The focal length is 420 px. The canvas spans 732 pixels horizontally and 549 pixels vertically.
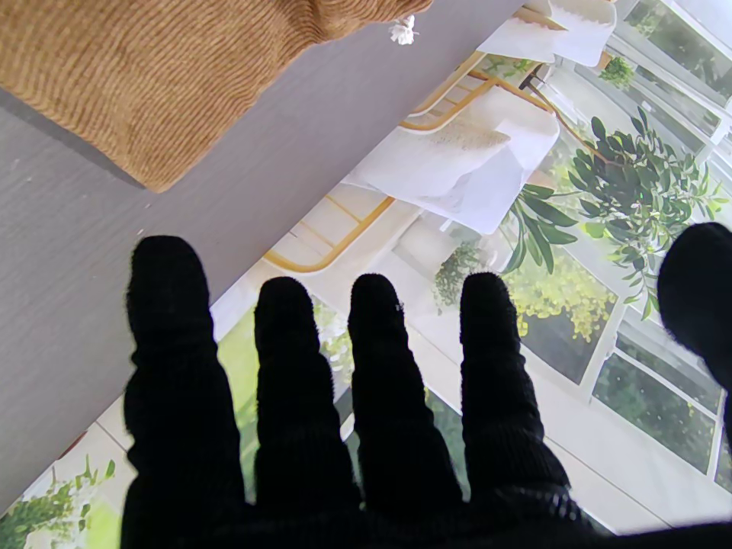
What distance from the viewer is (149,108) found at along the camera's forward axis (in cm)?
19.4

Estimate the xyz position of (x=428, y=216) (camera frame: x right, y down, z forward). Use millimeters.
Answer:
(87, -81, 570)

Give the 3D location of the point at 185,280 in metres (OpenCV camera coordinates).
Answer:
(-0.043, 0.001, 0.100)

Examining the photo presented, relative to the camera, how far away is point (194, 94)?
8.42 inches

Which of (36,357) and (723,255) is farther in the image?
(36,357)

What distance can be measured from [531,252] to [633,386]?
231 millimetres

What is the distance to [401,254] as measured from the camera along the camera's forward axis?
0.545m

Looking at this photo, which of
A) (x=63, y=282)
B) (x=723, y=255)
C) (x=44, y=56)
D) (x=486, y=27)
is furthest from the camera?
(x=486, y=27)

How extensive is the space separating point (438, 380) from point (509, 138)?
15.29 inches

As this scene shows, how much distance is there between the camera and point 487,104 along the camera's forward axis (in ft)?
2.138

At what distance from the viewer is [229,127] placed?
0.271 meters

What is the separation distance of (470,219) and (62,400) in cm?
48.5

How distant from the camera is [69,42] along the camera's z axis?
0.463 feet

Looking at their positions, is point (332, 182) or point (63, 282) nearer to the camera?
point (63, 282)

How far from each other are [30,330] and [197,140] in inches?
5.69

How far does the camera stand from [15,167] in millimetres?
169

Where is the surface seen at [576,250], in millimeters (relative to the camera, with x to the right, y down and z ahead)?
(321, -37, 620)

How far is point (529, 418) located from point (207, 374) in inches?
3.18

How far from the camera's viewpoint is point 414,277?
0.538 m

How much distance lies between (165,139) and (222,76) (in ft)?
0.148

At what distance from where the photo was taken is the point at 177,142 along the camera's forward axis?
22.5cm

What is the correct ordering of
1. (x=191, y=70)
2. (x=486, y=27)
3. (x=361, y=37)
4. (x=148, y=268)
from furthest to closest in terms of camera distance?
(x=486, y=27)
(x=361, y=37)
(x=191, y=70)
(x=148, y=268)

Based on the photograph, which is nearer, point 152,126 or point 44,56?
point 44,56
